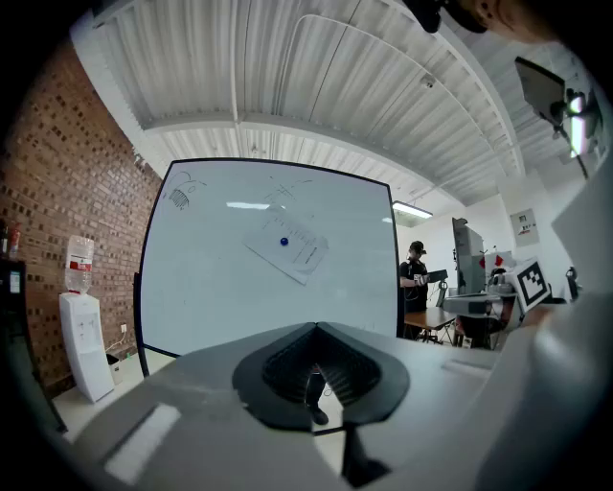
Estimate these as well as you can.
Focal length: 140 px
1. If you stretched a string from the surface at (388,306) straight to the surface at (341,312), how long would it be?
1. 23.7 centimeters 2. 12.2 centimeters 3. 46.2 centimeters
1
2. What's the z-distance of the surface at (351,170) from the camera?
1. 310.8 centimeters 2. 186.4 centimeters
2
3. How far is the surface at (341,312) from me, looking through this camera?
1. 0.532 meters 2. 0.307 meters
1
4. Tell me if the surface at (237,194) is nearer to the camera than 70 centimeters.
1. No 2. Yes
2
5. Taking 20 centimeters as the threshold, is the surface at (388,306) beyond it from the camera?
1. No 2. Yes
2
